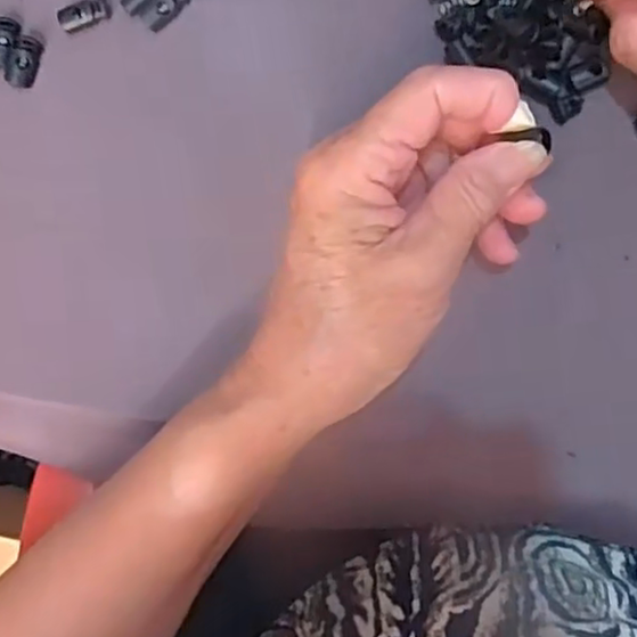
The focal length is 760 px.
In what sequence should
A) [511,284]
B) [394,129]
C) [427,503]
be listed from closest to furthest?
[394,129] < [511,284] < [427,503]

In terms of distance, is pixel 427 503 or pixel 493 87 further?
pixel 427 503

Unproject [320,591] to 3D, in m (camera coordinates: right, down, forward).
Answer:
(0.001, 0.123, 0.345)

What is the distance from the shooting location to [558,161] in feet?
0.935

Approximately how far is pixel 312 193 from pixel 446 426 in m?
0.111

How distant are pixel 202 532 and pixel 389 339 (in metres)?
0.095

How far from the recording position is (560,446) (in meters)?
0.282

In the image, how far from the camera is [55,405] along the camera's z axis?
31.9cm

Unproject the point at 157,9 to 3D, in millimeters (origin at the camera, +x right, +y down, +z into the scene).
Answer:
(-66, -127, 310)

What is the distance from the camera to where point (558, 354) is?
0.928 ft

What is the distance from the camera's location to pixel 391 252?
233mm

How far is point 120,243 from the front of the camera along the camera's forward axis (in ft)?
1.089

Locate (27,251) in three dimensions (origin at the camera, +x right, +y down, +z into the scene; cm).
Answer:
(-12.2, -2.8, 32.3)

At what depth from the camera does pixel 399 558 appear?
333 millimetres

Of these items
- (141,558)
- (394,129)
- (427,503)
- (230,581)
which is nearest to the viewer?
(394,129)

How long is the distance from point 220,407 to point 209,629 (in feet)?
0.672

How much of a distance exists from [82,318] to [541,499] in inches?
7.86

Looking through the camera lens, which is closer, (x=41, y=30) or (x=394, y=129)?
(x=394, y=129)

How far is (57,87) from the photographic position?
32.4cm

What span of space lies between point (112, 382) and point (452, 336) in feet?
0.463

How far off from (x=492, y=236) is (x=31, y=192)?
0.638ft

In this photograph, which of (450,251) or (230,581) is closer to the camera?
(450,251)

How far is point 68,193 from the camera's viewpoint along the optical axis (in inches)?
12.88
